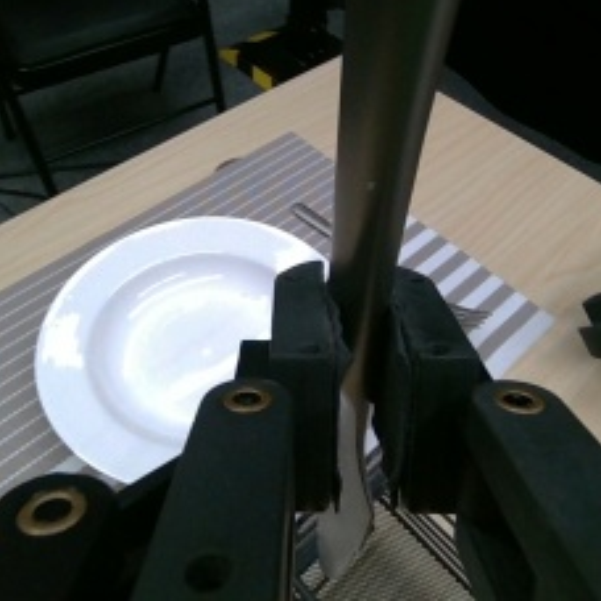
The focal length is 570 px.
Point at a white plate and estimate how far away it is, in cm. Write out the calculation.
Position in the image: (156, 309)
Edges: (67, 441), (237, 219)
Size in pixels = √((237 − 67)² + (441 − 219)²) = 280 px
Actual size ≈ 19.8 cm
Depth = focal length × actual size ÷ size in pixels = 570 × 19.8 ÷ 280 = 40.3 cm
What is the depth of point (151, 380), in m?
0.384
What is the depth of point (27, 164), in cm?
143.5
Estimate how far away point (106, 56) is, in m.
1.087
